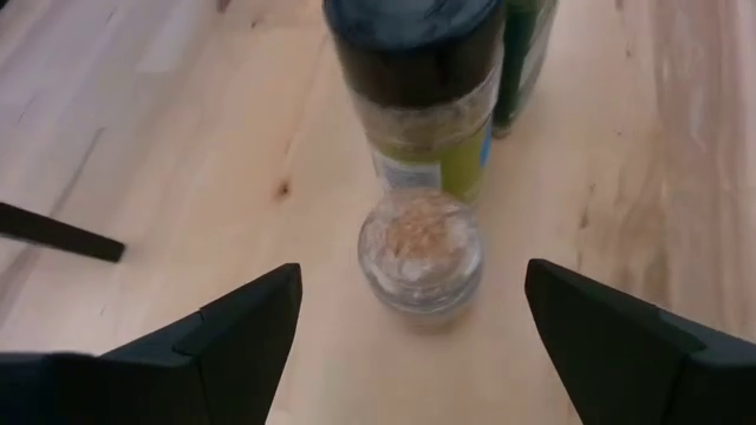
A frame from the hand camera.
Input: How far off is the dark-lidded jar @ <418, 46> from the hand's fingertips? No need to be exact.
Output: 6 cm
Input: Gripper needs to face the white-lidded spice jar @ <421, 243>. What's the shift across and up/down? No need to be exact.
Output: 0 cm right and 1 cm up
